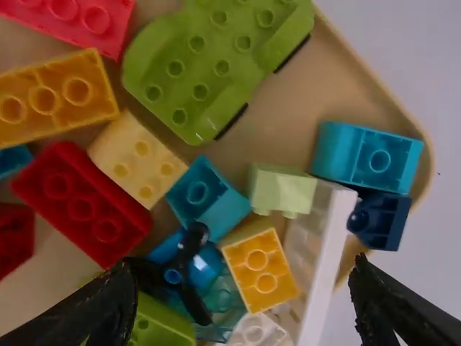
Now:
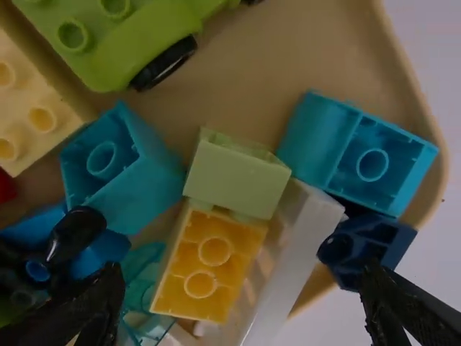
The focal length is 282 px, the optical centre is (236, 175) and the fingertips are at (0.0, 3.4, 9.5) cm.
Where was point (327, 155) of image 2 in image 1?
[347, 159]
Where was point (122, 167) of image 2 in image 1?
[216, 196]
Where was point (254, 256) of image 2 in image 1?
[303, 241]
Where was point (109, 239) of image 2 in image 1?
[208, 249]
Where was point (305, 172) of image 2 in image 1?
[335, 174]
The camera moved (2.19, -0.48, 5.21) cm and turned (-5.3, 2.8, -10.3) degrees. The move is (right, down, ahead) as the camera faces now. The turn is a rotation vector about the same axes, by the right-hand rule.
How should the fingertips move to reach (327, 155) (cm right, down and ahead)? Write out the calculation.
Same point in image 1: (347, 159)
Lens distortion: small
With the camera's turn undone = (347, 159) rotated by (5.3, -2.8, 10.3) degrees = (335, 152)
Disparity in x = 335 - 327 = 8 px, too small to triangulate
Depth by eye ≈ 10.9 cm
Right of the camera = (x - centre x) * depth / focal length = (327 - 236) * 10.9 / 282 = 3.5 cm
Down from the camera = (y - centre y) * depth / focal length = (155 - 175) * 10.9 / 282 = -0.8 cm
From the fingertips = (right, down, depth) - fingertips = (3.5, -0.8, 10.9) - (0.0, 3.4, 9.5) = (3.5, -4.2, 1.4) cm
Would the fingertips close on that exact spot? no
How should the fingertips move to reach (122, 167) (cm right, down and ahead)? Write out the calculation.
Same point in image 1: (216, 196)
Lens distortion: small
With the camera's turn undone = (216, 196) rotated by (5.3, -2.8, 10.3) degrees = (201, 165)
Disparity in x = 201 - 122 = 79 px
Pixels from centre = 201 - 236 = -35 px
Depth = (focal length * move right - pixels from centre * move ahead) / disparity = (282 * 2.19 - (-35) * 5.21) / 79 = (617.58 - (-182.35)) / 79 = 799.93 / 79 = 10.1 cm
Right of the camera = (x - centre x) * depth / focal length = (122 - 236) * 10.1 / 282 = -4.1 cm
Down from the camera = (y - centre y) * depth / focal length = (167 - 175) * 10.1 / 282 = -0.3 cm
From the fingertips = (right, down, depth) - fingertips = (-4.1, -0.3, 10.1) - (0.0, 3.4, 9.5) = (-4.1, -3.7, 0.6) cm
Would the fingertips close on that exact spot? no
